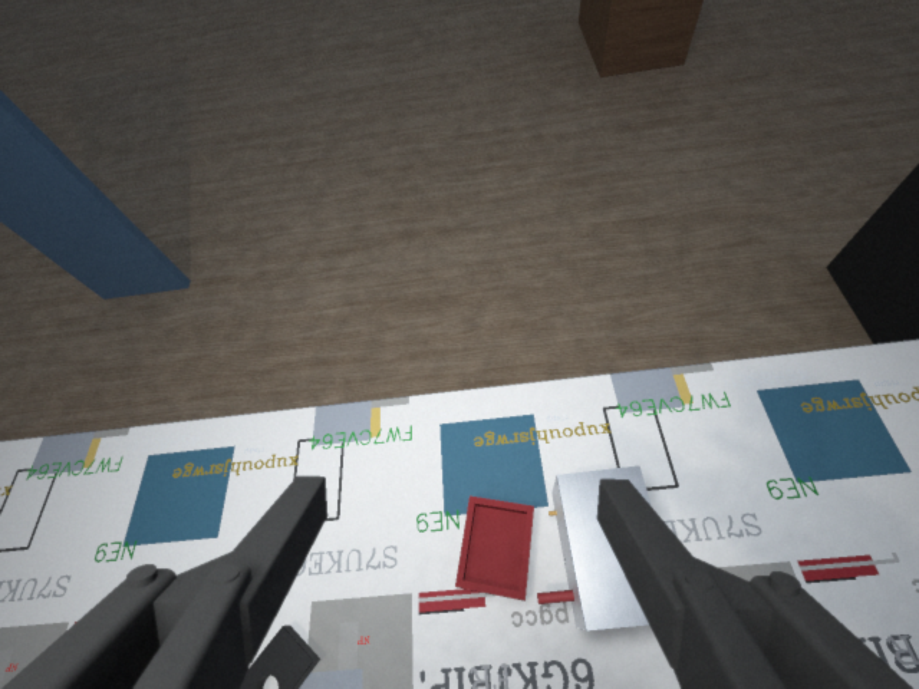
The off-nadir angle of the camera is 31°.
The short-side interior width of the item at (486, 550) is 50 mm.
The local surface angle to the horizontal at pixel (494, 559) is 0°.
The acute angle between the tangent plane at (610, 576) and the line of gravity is 90°.
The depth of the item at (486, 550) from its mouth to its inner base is 12 mm.
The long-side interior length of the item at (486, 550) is 67 mm.
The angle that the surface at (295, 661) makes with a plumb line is 90°.
